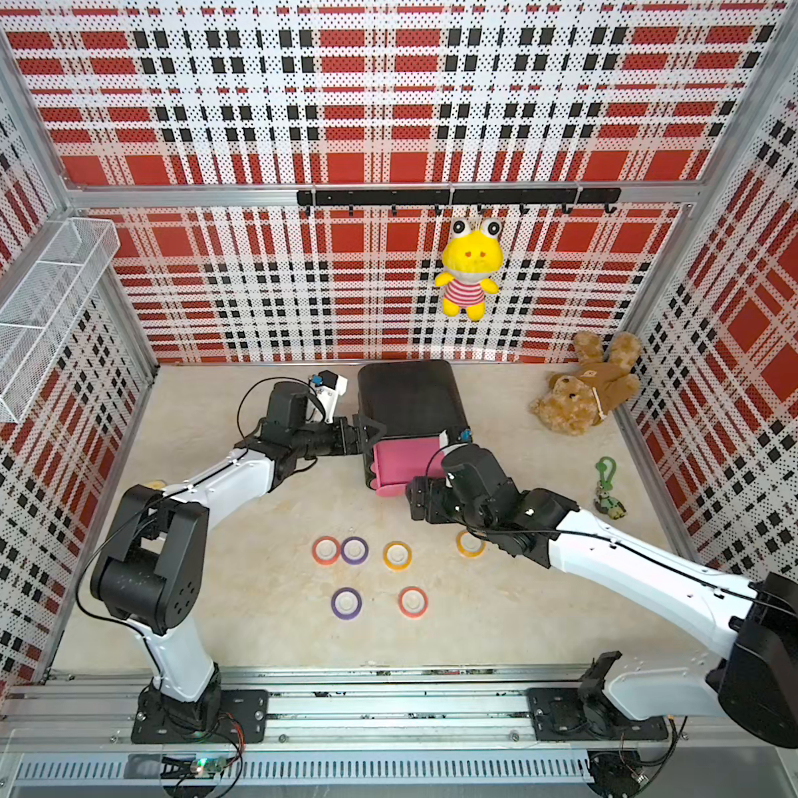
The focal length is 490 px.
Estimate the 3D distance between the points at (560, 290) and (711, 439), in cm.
43.7
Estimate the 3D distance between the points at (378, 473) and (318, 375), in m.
0.203
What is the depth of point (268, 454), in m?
0.682
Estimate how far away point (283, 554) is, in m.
0.921
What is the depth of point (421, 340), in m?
1.264
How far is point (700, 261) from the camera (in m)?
0.961
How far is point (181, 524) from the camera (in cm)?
49.1
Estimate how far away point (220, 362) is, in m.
1.295
